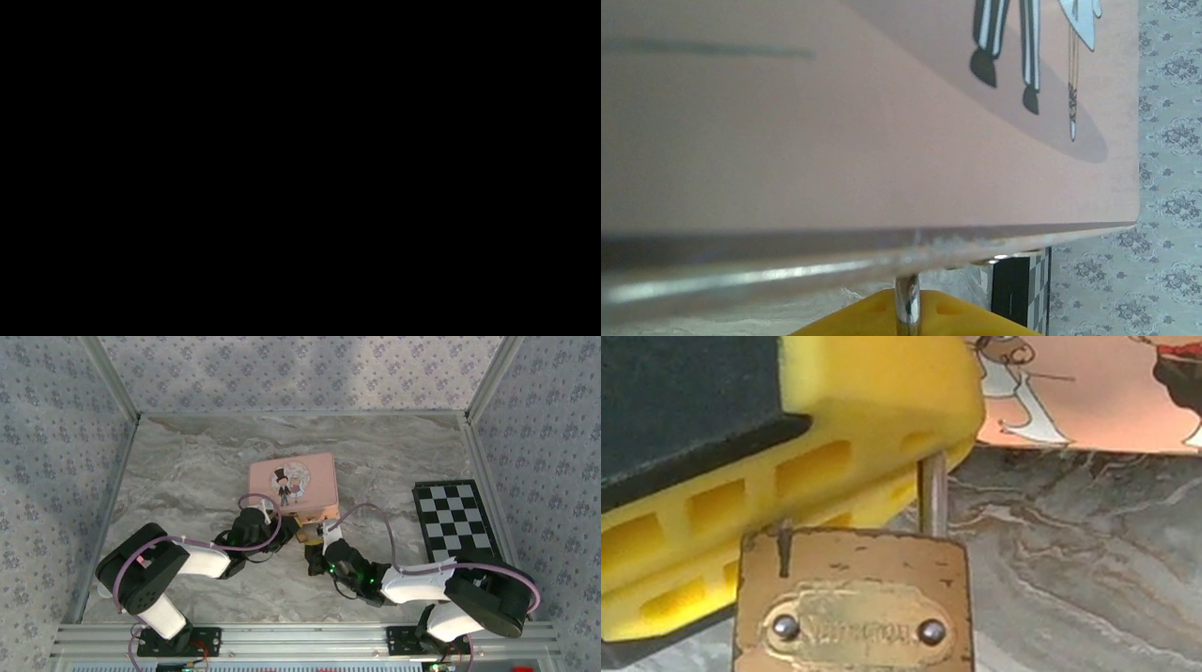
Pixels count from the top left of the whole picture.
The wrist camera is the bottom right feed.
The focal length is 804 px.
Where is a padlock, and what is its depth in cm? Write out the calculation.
Location: (854, 640)
Edge pixels: (736, 611), (969, 602)
Size in the image = sqrt((969 - 736)^2 + (611 - 602)^2) = 233 px
Actual size ≈ 2.6 cm
Distance from the camera = focal length * actual size / size in the image = 804 * 2.6 / 233 = 9.0 cm
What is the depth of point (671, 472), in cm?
8.3
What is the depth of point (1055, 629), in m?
0.169
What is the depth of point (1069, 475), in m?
0.188
